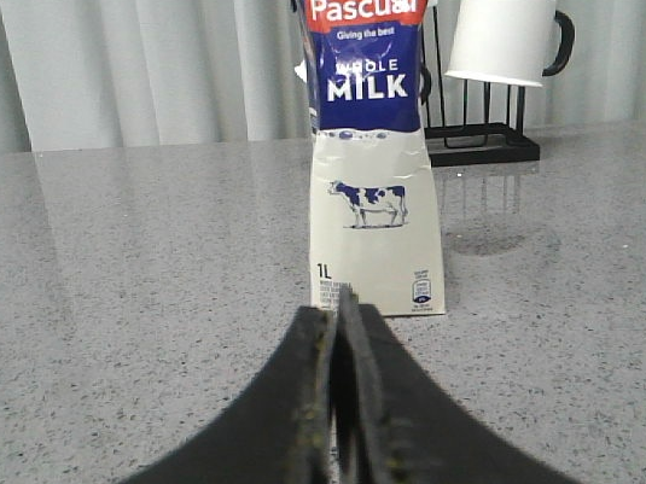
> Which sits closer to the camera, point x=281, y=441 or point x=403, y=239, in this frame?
Point x=281, y=441
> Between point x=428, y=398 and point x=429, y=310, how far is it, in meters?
0.258 m
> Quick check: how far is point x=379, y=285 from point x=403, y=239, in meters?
0.031 m
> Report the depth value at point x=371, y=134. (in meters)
0.279 m
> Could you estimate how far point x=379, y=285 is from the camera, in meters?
0.322 m
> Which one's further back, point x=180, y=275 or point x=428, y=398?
Point x=180, y=275
